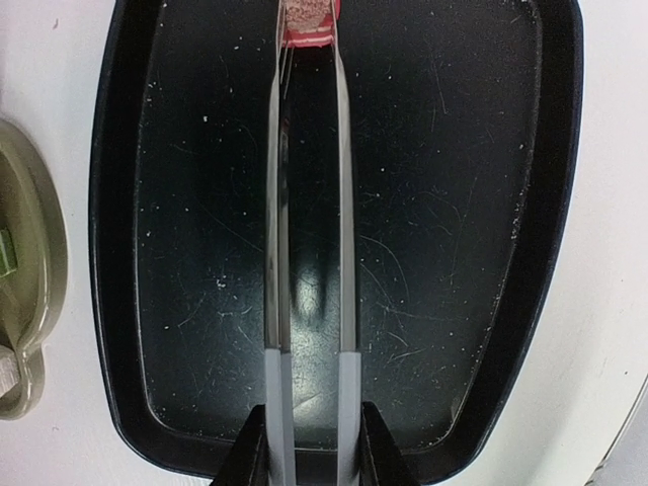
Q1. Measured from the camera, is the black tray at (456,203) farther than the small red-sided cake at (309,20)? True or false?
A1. true

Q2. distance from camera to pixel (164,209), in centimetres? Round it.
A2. roughly 17 centimetres

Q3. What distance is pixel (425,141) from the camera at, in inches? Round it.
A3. roughly 7 inches

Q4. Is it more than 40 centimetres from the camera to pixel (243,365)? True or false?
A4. false

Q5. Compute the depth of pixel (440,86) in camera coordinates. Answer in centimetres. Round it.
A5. roughly 16 centimetres

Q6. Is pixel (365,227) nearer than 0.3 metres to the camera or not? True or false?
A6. true

